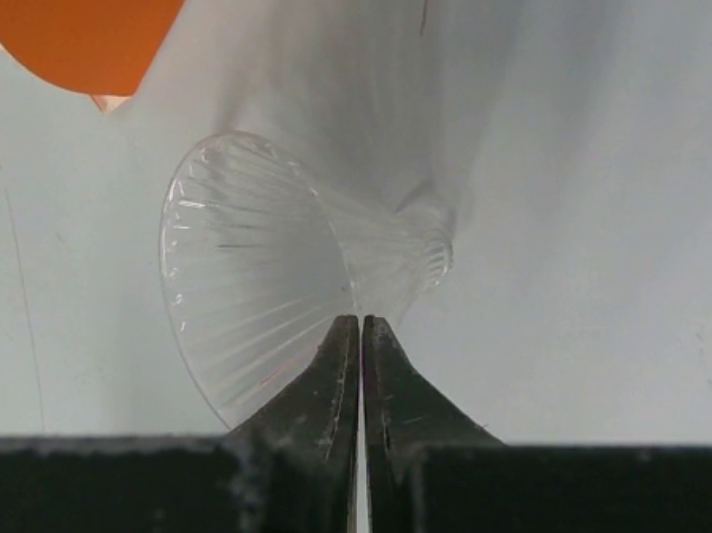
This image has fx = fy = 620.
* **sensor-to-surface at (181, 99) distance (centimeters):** 25.1
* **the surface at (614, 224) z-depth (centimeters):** 21.8
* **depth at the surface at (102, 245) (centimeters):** 28.9
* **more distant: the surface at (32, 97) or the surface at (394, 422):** surface at (32, 97)
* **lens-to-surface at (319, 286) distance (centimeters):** 24.5
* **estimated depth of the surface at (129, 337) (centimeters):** 30.3
